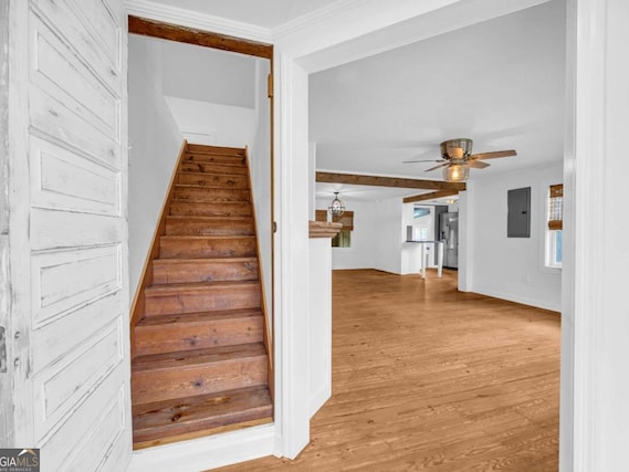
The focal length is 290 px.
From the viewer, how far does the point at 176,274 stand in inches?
89.1

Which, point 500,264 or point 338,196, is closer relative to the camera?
point 500,264

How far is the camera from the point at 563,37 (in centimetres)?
154

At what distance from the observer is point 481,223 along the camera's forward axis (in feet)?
18.3

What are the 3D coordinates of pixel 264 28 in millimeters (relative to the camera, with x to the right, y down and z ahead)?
(-247, -1037, 1476)

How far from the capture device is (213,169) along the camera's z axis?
3652mm

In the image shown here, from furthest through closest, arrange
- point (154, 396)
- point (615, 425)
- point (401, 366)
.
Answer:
1. point (401, 366)
2. point (154, 396)
3. point (615, 425)

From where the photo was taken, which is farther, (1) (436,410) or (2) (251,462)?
(1) (436,410)

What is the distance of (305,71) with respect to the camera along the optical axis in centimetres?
151

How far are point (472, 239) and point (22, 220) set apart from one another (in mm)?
6285

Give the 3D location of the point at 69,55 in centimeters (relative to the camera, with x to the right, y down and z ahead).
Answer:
(-72, -53, 89)

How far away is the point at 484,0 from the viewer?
3.38 feet

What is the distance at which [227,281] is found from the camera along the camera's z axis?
90.5 inches

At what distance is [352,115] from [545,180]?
3.56 meters

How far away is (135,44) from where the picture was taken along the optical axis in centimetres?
206

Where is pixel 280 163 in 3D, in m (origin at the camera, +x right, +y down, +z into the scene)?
(-0.17, -0.36, 1.47)

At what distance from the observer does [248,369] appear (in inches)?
69.6

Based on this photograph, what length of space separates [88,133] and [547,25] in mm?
2131

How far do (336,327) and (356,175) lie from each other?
293cm

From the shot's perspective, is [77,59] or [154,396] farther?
[154,396]

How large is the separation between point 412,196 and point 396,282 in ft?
8.07

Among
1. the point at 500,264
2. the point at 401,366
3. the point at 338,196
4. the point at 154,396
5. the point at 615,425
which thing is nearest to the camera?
the point at 615,425

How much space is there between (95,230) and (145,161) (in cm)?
130
